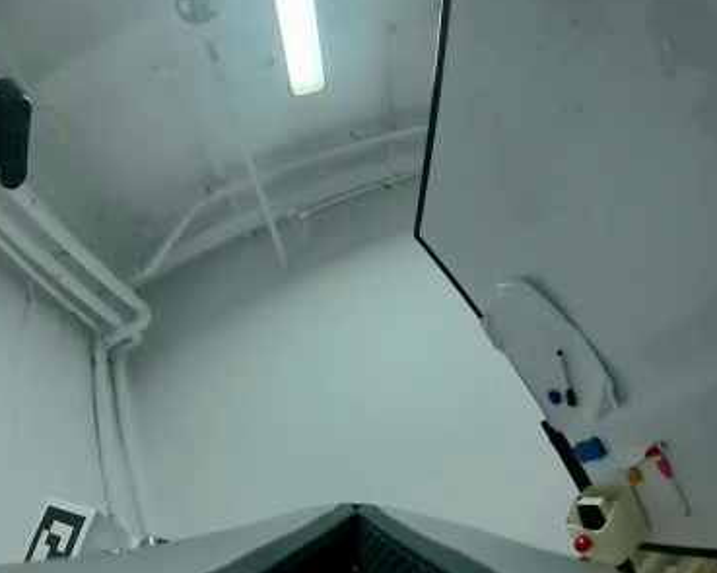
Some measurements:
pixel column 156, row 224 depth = 219 centimeters
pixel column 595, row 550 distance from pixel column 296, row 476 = 162 centimeters
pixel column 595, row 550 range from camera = 29 centimeters
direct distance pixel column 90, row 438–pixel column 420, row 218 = 202 centimeters
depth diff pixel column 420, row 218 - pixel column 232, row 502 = -63 centimeters
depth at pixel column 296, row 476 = 150 centimeters
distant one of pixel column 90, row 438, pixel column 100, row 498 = Pixel column 90, row 438
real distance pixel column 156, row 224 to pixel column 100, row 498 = 203 centimeters
